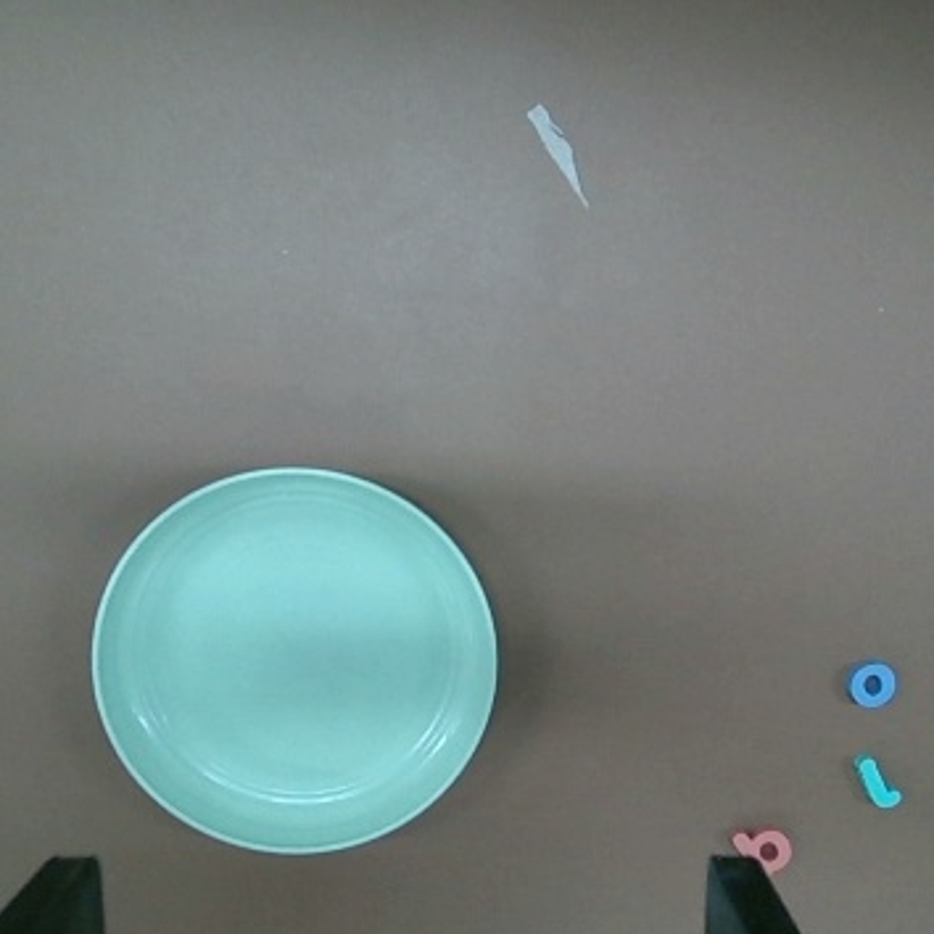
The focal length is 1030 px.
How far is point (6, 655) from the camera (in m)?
0.520
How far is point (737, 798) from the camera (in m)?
0.559
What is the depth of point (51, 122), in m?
0.486
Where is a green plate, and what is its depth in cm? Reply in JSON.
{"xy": [296, 663], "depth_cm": 52.9}
